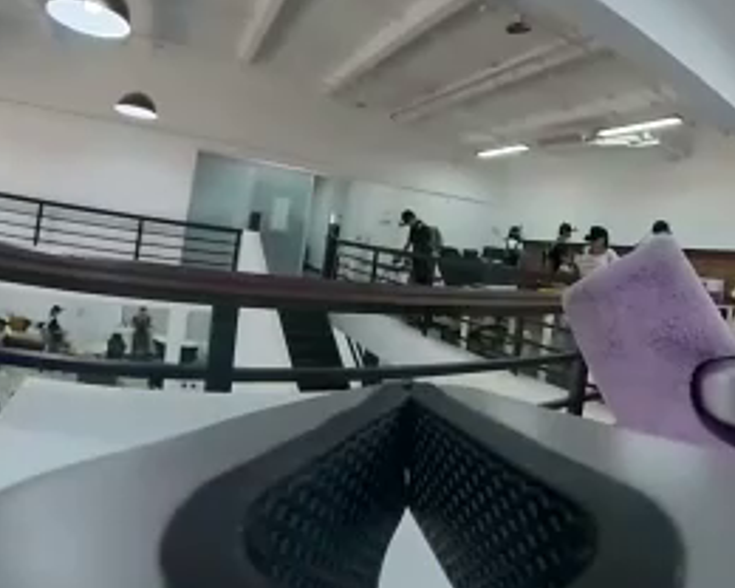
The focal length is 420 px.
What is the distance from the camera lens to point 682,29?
1.637 m

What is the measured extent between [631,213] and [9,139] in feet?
28.327

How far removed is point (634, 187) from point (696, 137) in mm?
1136

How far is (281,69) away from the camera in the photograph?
18.981 ft

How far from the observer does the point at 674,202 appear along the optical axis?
4931mm

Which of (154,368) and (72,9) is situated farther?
(72,9)

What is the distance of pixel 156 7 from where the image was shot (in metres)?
4.203

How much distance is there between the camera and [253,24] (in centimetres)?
460.6

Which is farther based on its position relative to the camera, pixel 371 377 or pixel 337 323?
pixel 337 323

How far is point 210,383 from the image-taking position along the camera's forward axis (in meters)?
0.962

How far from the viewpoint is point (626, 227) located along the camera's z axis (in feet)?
17.716

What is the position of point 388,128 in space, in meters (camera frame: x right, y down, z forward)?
(0.327, -2.656, 6.544)

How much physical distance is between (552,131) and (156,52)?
584.5 cm

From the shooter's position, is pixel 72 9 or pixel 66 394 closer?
pixel 66 394

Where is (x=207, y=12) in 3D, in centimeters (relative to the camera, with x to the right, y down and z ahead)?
(-207.8, -336.7, 438.8)

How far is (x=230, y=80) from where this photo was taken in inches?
218.28

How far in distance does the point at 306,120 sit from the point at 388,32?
84.02 inches

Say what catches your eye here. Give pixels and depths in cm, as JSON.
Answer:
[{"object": "cloth", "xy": [645, 329], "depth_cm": 16.6}]
